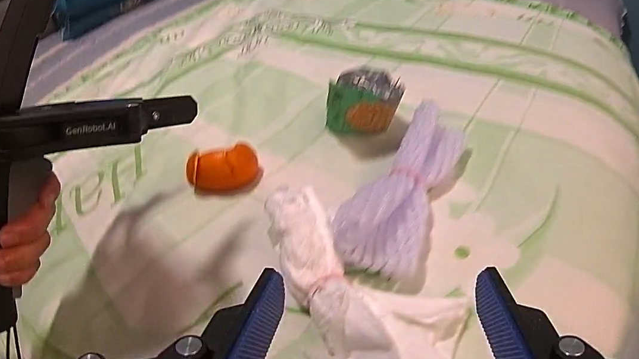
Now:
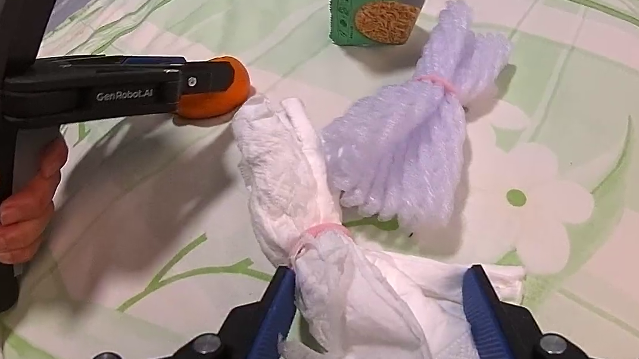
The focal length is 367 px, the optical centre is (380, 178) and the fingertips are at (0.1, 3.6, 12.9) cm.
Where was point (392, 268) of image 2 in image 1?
[374, 300]
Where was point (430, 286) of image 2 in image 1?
[401, 311]
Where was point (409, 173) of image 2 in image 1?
[390, 242]
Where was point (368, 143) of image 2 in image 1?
[364, 223]
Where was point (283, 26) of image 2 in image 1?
[285, 112]
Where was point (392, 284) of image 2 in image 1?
[374, 310]
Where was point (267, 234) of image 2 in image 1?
[294, 280]
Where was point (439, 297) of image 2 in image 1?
[407, 318]
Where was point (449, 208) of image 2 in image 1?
[416, 264]
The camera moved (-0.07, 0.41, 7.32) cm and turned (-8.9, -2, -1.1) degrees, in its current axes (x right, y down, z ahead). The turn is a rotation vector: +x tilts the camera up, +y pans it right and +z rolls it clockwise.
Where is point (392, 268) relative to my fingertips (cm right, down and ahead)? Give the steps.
Same point in image 1: (374, 300)
Lens distortion: too large to triangulate
Depth by eye ≈ 12.2 cm
Right of the camera = (x - centre x) · depth / focal length = (392 - 380) · 12.2 / 367 = 0.4 cm
Down from the camera = (y - centre y) · depth / focal length = (268 - 178) · 12.2 / 367 = 3.0 cm
Offset = (right, down, depth) - fingertips = (0.4, 3.0, 12.2) - (0.1, 3.6, 12.9) = (0.3, -0.6, -0.7) cm
Between the fingers? yes
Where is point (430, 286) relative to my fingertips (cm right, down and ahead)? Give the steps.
Same point in image 1: (401, 311)
Lens distortion: too large to triangulate
Depth by eye ≈ 12.1 cm
Right of the camera = (x - centre x) · depth / focal length = (430 - 380) · 12.1 / 367 = 1.6 cm
Down from the camera = (y - centre y) · depth / focal length = (286 - 178) · 12.1 / 367 = 3.6 cm
Offset = (right, down, depth) - fingertips = (1.6, 3.6, 12.1) - (0.1, 3.6, 12.9) = (1.5, 0.0, -0.8) cm
Between the fingers? yes
